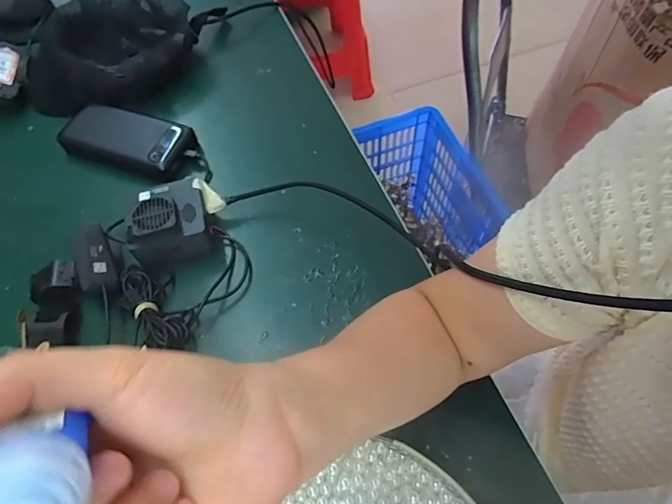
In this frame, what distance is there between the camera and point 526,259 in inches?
10.22

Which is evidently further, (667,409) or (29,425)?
(667,409)

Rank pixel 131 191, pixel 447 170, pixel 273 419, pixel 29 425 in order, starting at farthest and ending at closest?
pixel 447 170 > pixel 131 191 > pixel 273 419 > pixel 29 425

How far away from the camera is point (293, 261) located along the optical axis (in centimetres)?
47.2

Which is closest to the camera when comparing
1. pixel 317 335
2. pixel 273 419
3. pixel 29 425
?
pixel 29 425

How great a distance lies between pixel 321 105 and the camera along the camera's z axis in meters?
0.571

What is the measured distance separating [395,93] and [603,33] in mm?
870

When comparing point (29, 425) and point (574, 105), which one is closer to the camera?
point (29, 425)

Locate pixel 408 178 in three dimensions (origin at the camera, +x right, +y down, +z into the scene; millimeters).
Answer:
(187, -190, 1168)

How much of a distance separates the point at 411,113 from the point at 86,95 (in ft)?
2.188

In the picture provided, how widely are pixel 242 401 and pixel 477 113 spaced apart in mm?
830

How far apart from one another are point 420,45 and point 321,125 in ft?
3.504

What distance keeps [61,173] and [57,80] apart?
0.146m

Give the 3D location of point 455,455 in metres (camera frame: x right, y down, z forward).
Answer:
(0.099, 0.167, 0.372)

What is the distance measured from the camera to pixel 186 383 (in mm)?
159

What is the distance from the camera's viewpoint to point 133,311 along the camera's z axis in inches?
16.74

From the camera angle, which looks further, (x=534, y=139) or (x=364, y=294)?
(x=534, y=139)

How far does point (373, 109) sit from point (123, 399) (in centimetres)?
158.2

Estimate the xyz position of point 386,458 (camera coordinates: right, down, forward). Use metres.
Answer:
(0.040, 0.162, 0.356)

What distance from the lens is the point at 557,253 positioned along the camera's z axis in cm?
24.1

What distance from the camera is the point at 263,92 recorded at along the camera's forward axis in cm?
60.9

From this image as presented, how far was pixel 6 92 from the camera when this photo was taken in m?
0.573

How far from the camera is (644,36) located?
2.162 feet
